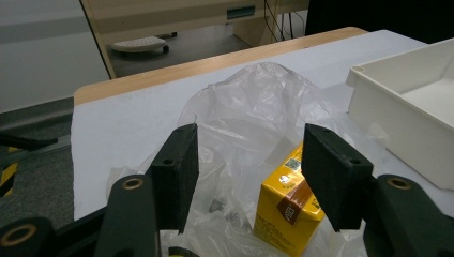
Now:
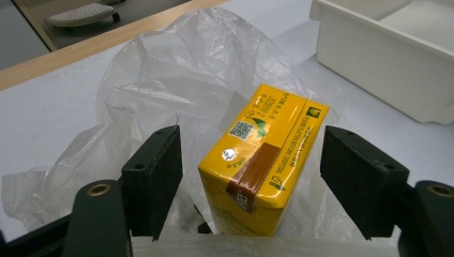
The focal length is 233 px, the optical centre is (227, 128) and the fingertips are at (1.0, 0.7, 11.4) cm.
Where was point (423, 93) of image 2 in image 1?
[440, 162]
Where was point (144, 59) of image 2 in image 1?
[213, 103]
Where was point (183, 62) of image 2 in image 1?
[243, 108]
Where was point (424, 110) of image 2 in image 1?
[441, 178]
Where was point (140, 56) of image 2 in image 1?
[210, 100]
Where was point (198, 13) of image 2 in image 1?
[256, 68]
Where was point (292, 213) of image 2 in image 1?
[316, 245]
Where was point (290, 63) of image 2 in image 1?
[331, 109]
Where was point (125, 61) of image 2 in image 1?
[198, 103]
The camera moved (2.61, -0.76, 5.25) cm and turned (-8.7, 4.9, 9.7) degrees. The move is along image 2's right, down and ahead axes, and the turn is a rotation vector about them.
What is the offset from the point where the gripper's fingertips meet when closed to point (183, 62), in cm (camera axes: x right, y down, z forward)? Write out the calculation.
In image 1: (243, 108)
Lens distortion: small
Without the rotation = (243, 108) rotated by (8.7, -4.9, -9.7) degrees = (217, 71)
Parallax in x = 217 − 183 = 34 px
Pixels from centre = 217 − 227 = -10 px
Depth = (focal length × move right − pixels from centre × move ahead) ÷ parallax = (233 × 2.61 − (-10) × 5.25) ÷ 34 = (608.13 − (-52.5)) ÷ 34 = 660.63 ÷ 34 = 19.4 cm
Right of the camera = (x − centre x) × depth ÷ focal length = (183 − 227) × 19.4 ÷ 233 = -3.7 cm
Down from the camera = (y − centre y) × depth ÷ focal length = (62 − 128) × 19.4 ÷ 233 = -5.5 cm
Offset = (right, down, depth) − fingertips = (-3.7, -5.5, 19.4) − (1.0, 0.7, 11.4) = (-4.7, -6.2, 8.0) cm
Would closing now pinch that exact spot? no
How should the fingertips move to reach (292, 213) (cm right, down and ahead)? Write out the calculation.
In image 1: (316, 245)
Lens distortion: small
Without the rotation = (316, 245) rotated by (8.7, -4.9, -9.7) degrees = (304, 188)
Parallax in y = 188 − 213 = -25 px
Pixels from centre = 188 − 128 = 60 px
Depth = (focal length × move down − pixels from centre × move ahead) ÷ parallax = (233 × (-0.76) − 60 × 5.25) ÷ (-25) = (-177.08 − 315) ÷ (-25) = -492.08 ÷ (-25) = 19.7 cm
Right of the camera = (x − centre x) × depth ÷ focal length = (292 − 227) × 19.7 ÷ 233 = 5.5 cm
Down from the camera = (y − centre y) × depth ÷ focal length = (213 − 128) × 19.7 ÷ 233 = 7.2 cm
Offset = (right, down, depth) − fingertips = (5.5, 7.2, 19.7) − (1.0, 0.7, 11.4) = (4.5, 6.5, 8.3) cm
Would closing now pinch that exact spot? no
